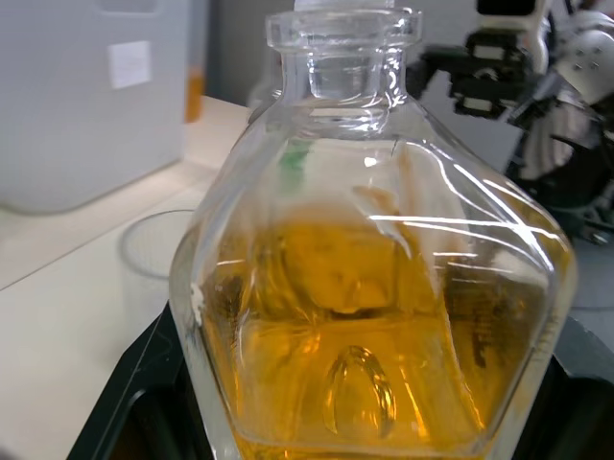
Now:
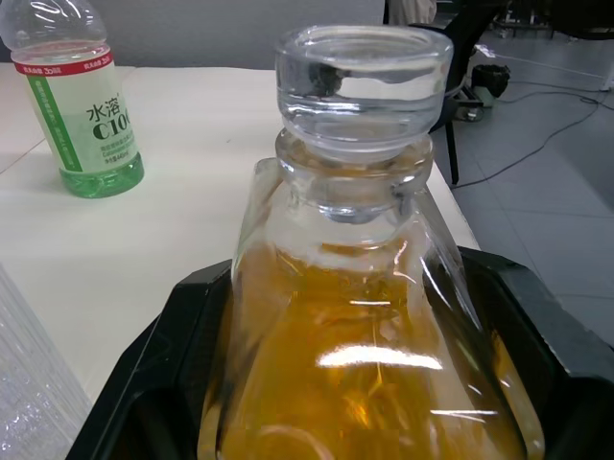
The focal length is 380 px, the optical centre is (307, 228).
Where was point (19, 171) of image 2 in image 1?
[209, 181]
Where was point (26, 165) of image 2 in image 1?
[213, 178]
